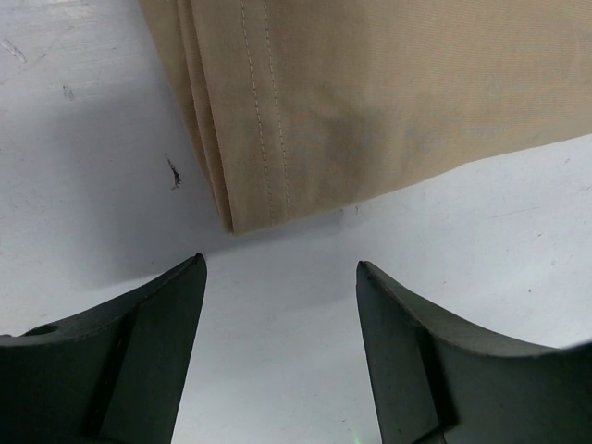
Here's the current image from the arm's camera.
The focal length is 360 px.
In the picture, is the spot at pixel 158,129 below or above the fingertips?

Above.

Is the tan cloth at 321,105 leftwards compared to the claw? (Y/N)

N.

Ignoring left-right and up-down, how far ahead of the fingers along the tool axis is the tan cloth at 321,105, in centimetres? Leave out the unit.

2.9

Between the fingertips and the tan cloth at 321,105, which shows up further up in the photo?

The tan cloth at 321,105.

